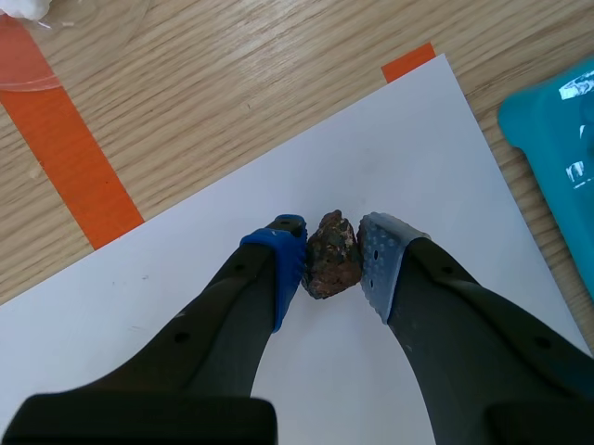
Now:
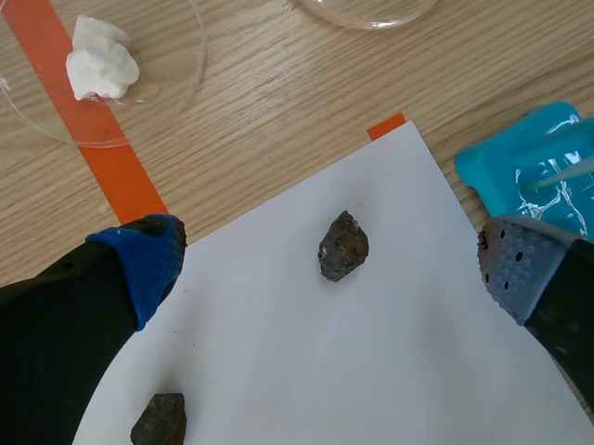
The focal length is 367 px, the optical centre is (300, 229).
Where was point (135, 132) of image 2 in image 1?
[67, 69]
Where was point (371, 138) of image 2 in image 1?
[387, 79]
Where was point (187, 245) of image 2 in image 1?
[145, 221]
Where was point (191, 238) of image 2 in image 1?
[149, 212]
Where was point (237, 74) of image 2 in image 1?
out of view
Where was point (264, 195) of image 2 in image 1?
[243, 156]
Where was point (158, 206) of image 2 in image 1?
[105, 170]
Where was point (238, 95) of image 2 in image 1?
[206, 16]
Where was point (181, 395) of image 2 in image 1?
hidden
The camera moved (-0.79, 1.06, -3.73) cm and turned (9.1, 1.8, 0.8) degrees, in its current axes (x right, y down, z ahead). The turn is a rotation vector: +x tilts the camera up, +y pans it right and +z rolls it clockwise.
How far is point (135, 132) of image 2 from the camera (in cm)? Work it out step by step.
Match in image 1: (67, 69)
Lens distortion: small
Without the rotation = (67, 69) rotated by (-9.1, -1.8, -0.8) degrees = (62, 135)
Parallax in x = 62 - 135 = -73 px
Pixels from centre = 62 - 300 = -238 px
Depth = (focal length * move right - pixels from centre * move ahead) / parallax = (367 * (-0.79) - (-238) * (-3.73)) / (-73) = (-289.93 - 887.74) / (-73) = -1177.67 / (-73) = 16.1 cm
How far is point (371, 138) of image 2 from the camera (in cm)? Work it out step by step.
Match in image 1: (387, 79)
Lens distortion: small
Without the rotation = (387, 79) rotated by (-9.1, -1.8, -0.8) degrees = (369, 143)
Parallax in y = 143 - 138 = 5 px, too small to triangulate
Depth by eye ~ 17.0 cm
